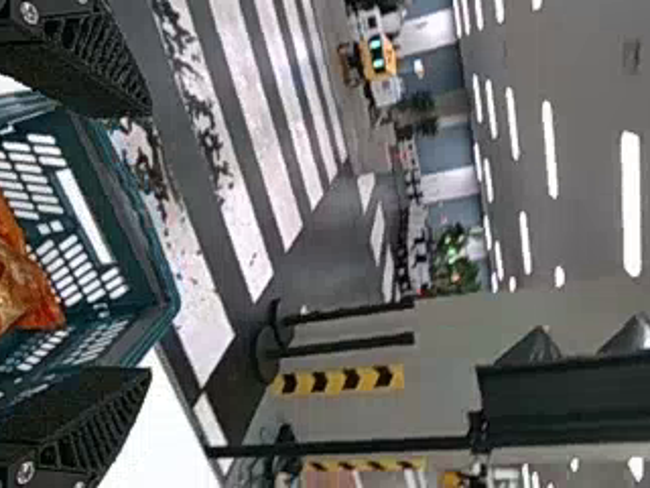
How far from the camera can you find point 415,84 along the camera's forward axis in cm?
1293.8

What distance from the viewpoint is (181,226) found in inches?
79.03

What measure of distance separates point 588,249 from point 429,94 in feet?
28.936

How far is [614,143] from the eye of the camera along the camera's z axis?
384.9 centimetres

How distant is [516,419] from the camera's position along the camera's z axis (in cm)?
157.4

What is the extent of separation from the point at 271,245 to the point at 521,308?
165.1 centimetres

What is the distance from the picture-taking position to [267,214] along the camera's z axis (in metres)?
3.037

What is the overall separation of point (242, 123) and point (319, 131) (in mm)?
2122

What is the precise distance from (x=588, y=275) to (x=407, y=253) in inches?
187.75

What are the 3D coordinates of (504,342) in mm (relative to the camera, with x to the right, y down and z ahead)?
(1001, 550, 2478)

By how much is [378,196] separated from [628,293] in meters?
6.213

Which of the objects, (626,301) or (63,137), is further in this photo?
(626,301)

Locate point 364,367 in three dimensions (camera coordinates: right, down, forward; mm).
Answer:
(224, 704, 2531)

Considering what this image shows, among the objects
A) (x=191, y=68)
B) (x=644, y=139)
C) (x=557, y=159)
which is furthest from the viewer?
(x=557, y=159)

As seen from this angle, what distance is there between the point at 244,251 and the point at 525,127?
6.027 m

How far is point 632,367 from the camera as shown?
1484 millimetres

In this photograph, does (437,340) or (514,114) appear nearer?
(437,340)

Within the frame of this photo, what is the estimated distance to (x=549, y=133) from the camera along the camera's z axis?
5.677 meters

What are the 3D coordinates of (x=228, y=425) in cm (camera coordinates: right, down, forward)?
(-46.9, 88.2, 212.2)

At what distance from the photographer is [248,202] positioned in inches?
109.17

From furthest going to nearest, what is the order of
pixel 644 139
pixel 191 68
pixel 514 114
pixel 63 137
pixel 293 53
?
1. pixel 514 114
2. pixel 293 53
3. pixel 644 139
4. pixel 191 68
5. pixel 63 137

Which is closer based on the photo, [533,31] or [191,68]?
[191,68]

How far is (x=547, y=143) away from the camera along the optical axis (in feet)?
18.994
